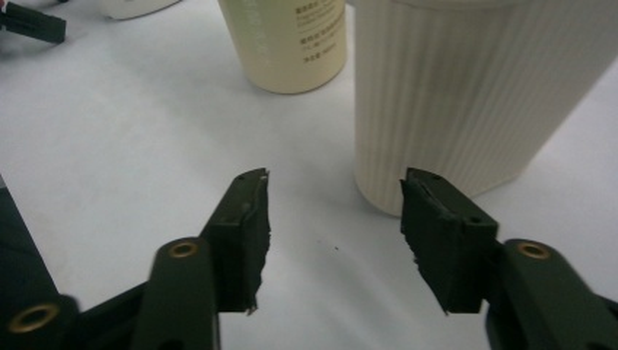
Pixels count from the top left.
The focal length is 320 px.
cream bottle (x, y) = (290,48)
